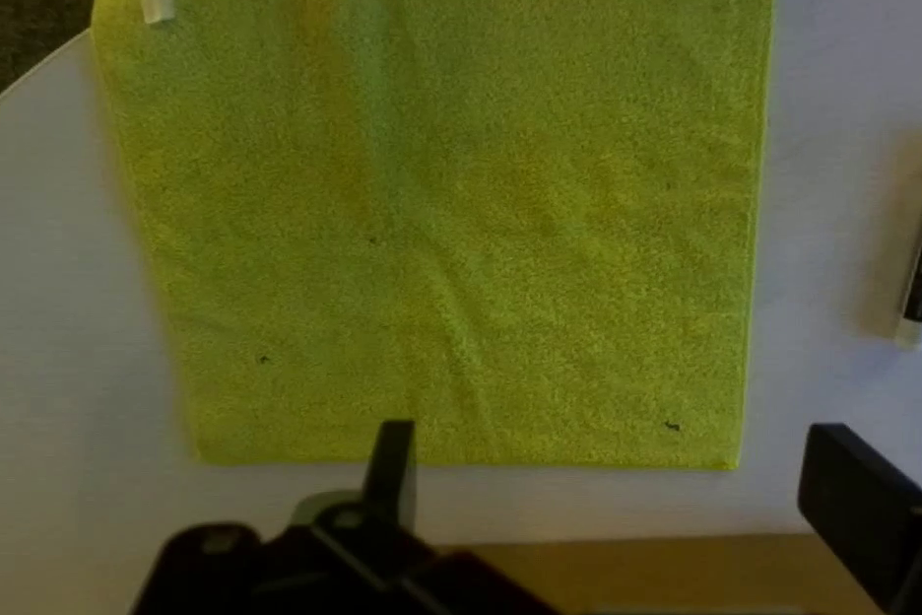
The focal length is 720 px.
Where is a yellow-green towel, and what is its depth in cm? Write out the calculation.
Location: (443, 168)
Endpoints: (139, 227), (754, 227)
Size in pixels = 754 - 139 = 615 px
True size ≈ 36.8 cm
Depth = focal length · true size / size in pixels = 720 · 36.8 / 615 = 43.1 cm
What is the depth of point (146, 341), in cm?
47.2
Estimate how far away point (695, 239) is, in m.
0.426
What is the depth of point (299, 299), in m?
0.455
